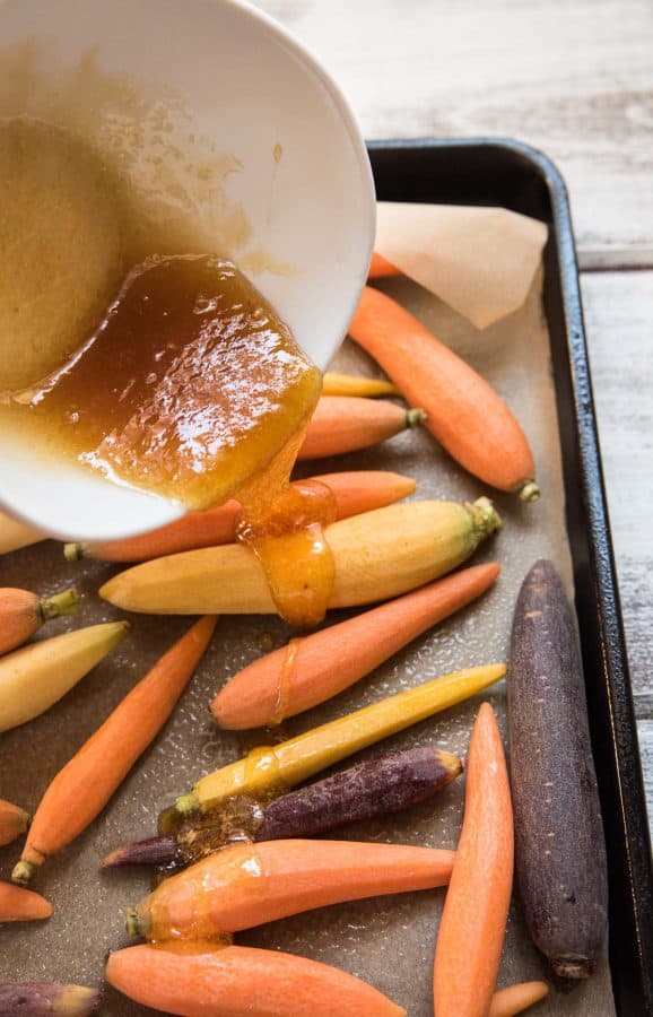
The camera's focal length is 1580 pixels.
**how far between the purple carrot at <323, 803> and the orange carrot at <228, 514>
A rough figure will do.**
4 inches.

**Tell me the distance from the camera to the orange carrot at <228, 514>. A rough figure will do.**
23 inches.

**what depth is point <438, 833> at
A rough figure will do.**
22 inches.

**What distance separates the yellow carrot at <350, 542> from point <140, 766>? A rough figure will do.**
4 inches.

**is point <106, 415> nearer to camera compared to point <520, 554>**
Yep.

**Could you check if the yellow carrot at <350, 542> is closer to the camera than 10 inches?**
Nope.

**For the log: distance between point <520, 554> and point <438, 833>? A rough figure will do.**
4 inches.

